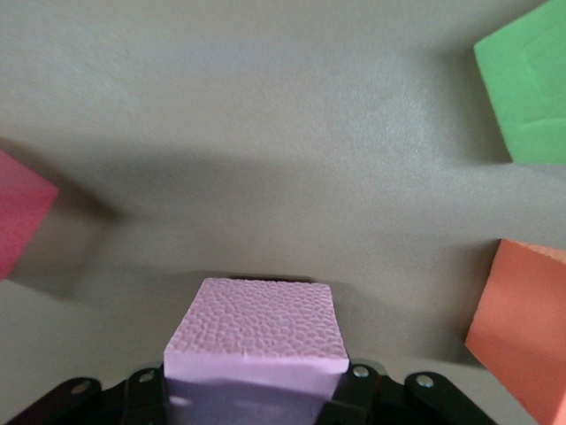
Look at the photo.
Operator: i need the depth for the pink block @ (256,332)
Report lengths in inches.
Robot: around 4.9 in
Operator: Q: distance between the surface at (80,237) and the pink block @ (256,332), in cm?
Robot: around 11.0 cm
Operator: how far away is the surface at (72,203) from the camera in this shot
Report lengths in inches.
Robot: around 6.7 in
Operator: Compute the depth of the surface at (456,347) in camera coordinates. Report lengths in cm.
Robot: around 18.3 cm
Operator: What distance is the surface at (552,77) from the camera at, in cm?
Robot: around 12.3 cm
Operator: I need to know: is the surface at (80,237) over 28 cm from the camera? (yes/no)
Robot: no
